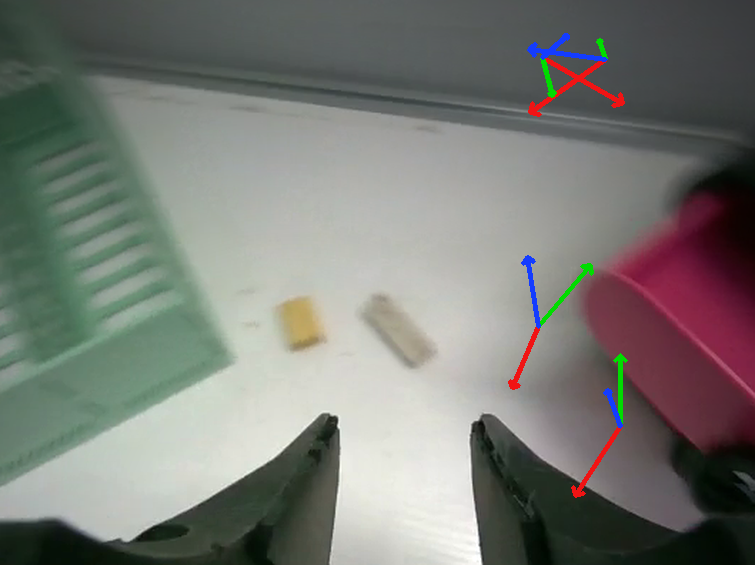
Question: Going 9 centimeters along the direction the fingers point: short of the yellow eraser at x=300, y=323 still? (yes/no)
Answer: yes

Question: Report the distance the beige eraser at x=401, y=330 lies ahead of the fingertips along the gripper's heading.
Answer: 17.2 centimeters

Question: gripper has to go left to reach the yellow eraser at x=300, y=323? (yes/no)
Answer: yes

